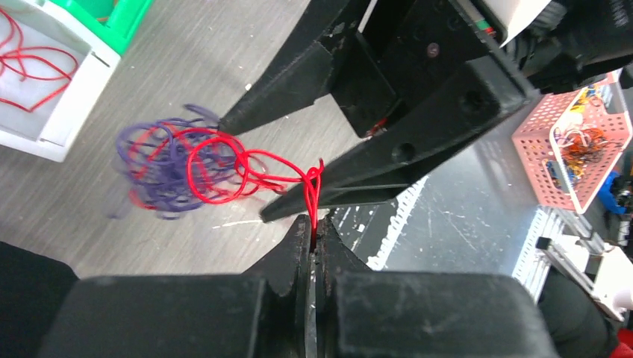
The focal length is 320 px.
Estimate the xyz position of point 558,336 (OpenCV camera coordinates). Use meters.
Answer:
(0.592, 0.380, 0.779)

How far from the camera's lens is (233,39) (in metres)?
0.407

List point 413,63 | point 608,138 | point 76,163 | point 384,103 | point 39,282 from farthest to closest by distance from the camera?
point 608,138, point 76,163, point 39,282, point 384,103, point 413,63

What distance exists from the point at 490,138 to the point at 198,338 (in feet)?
2.379

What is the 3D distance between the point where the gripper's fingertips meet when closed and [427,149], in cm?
5.9

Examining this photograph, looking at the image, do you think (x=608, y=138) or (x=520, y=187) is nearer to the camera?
(x=520, y=187)

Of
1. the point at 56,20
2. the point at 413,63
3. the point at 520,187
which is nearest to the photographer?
the point at 413,63

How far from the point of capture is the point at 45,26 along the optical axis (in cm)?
29.3

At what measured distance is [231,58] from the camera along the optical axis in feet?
1.332

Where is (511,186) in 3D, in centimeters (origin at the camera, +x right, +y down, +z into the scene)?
(41.8, 1.2, 68.5)

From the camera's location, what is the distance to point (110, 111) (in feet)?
1.138

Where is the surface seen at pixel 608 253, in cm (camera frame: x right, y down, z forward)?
(76.4, 19.1, 83.4)

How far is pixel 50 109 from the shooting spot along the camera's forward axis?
1.045 feet

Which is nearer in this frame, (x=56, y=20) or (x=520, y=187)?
(x=56, y=20)

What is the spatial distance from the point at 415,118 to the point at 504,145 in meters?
0.649

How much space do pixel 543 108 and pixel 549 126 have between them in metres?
0.099

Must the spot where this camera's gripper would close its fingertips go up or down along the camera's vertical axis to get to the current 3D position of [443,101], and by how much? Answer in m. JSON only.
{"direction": "up", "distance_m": 0.048}

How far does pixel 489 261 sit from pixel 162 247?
608 mm

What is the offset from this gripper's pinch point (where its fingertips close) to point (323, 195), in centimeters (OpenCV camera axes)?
(0.6, -1.0, 1.5)

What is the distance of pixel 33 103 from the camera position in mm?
313

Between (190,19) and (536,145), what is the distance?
25.71 inches

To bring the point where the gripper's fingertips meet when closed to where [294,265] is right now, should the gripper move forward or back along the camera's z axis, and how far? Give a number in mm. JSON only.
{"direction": "back", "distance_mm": 64}

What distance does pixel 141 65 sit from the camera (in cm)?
36.0

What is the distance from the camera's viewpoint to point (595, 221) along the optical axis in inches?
101.49

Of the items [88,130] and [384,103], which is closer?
[384,103]

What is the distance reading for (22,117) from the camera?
0.310 m

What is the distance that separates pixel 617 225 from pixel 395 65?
3.683 meters
